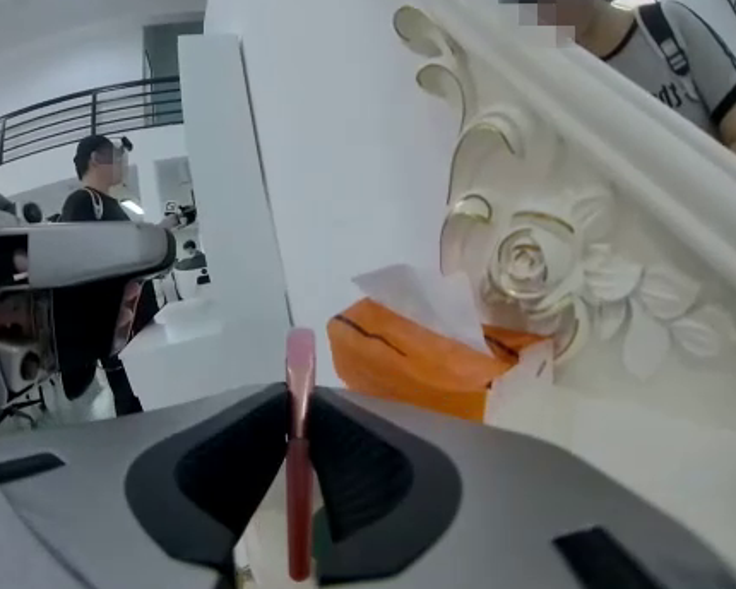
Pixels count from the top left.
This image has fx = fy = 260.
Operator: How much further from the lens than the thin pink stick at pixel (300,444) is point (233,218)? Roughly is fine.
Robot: 62 cm.
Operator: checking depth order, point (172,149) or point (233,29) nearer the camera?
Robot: Point (233,29).
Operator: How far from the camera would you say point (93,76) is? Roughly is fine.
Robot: 141 cm.
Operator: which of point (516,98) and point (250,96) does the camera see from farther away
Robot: Point (250,96).
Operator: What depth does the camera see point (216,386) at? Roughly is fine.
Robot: 78 cm.
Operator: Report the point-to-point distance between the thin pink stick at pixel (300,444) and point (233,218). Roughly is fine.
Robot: 79 cm.
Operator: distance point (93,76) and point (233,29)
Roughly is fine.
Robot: 350 cm.
